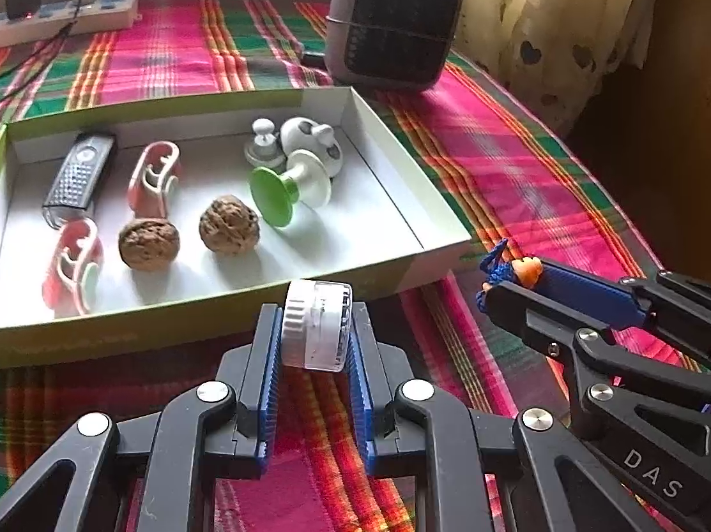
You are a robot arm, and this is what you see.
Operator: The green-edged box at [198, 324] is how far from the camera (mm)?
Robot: 146 millimetres
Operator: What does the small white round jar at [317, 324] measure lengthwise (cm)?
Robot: 2.6 centimetres
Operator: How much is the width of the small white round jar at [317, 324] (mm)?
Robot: 19 millimetres
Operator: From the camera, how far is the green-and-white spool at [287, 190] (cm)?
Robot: 19.3 centimetres
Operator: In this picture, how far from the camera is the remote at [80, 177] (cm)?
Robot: 18.0 centimetres
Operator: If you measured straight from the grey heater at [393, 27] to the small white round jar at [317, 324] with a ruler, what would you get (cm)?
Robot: 28.7 centimetres
